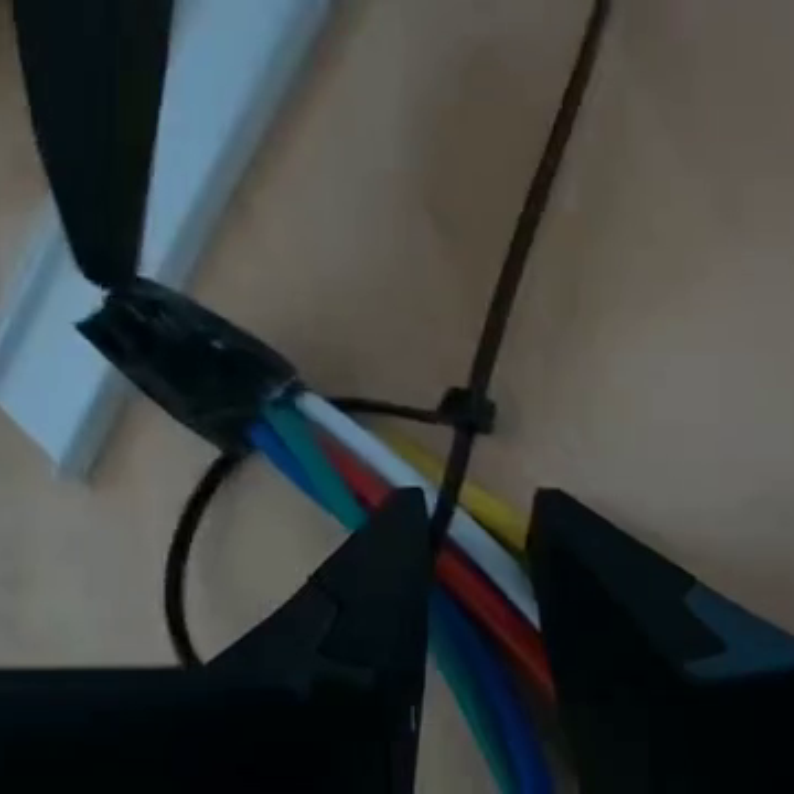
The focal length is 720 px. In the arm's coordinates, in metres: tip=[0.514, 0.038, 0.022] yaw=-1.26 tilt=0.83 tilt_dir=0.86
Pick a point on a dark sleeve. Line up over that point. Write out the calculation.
Dark sleeve: pixel (184, 367)
Spot straight below the gripper: (496, 526)
Offset right in the image: about -0.048 m
Offset up in the image: about 0.029 m
Image right, in the arm's axes = (cos(yaw), sin(yaw)) = (cos(-1.26), sin(-1.26)) = (0.306, -0.952)
Image up, in the arm's axes = (-sin(yaw), cos(yaw)) = (0.952, 0.306)
Move = offset right * image right + offset up * image up = -0.048 * (0.306, -0.952) + 0.029 * (0.952, 0.306) = (0.013, 0.055) m
Goal = tip + move = (0.514, 0.038) + (0.013, 0.055) = (0.527, 0.093) m
Distance to move = sqrt(0.013^2 + 0.055^2) = 0.057 m
Lined up before the move (within 0.02 m)? 0.057 >= 0.02, so no
